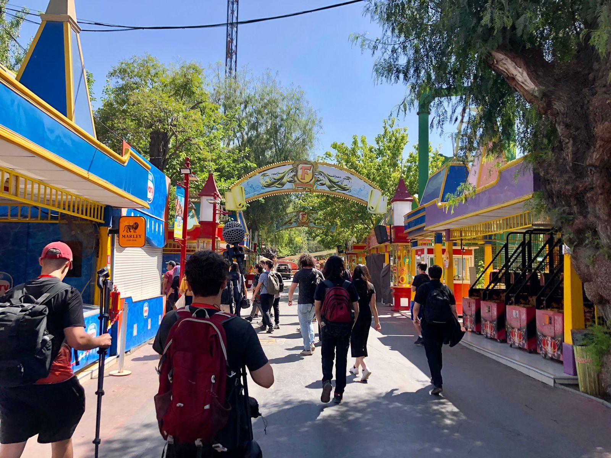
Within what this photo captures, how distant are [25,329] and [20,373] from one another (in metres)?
0.27

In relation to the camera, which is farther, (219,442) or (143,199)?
(143,199)

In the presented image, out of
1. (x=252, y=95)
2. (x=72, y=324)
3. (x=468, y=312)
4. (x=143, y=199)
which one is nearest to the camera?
(x=72, y=324)

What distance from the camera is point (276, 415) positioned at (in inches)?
204

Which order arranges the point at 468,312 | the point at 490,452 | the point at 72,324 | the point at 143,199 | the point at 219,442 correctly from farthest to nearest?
the point at 468,312
the point at 143,199
the point at 490,452
the point at 72,324
the point at 219,442

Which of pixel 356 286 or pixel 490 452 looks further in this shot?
pixel 356 286

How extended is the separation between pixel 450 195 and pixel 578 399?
4557 mm

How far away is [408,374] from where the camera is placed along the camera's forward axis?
7125mm

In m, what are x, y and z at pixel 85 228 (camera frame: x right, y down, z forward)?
(-3.75, -0.02, 7.79)

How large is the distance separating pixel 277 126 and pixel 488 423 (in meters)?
27.8

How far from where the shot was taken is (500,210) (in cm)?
843

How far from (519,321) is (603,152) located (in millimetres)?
4272

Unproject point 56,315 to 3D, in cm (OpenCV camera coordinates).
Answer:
(-160, 55, 293)

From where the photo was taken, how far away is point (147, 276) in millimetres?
10406

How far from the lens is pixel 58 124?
518 centimetres

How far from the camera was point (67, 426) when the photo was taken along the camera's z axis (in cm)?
299

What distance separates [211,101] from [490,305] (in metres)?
25.0

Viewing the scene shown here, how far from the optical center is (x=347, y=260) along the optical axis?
3972 cm

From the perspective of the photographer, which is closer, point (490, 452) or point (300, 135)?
point (490, 452)

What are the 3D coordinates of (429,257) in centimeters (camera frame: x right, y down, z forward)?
(430, 98, 1581)

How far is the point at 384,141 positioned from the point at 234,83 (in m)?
11.1

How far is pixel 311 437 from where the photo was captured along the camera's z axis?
14.8 ft

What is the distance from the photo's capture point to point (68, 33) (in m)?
6.76
